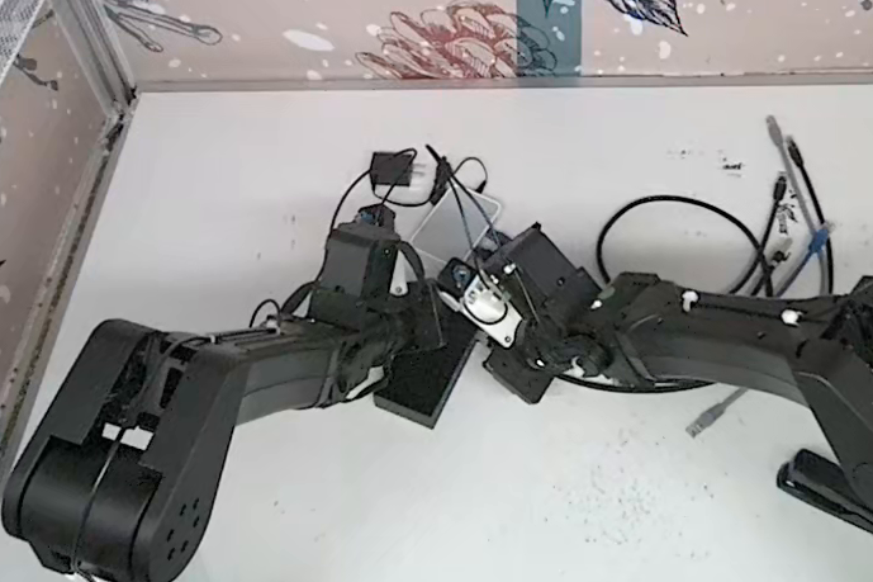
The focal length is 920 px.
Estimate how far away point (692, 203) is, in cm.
111.1
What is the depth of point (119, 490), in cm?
47.8
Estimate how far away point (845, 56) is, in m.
1.278
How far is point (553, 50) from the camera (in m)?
1.263
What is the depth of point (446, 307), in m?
0.896
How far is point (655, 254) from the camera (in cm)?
107.5
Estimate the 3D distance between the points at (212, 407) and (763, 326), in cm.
34.3
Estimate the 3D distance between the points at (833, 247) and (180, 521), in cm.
80.3
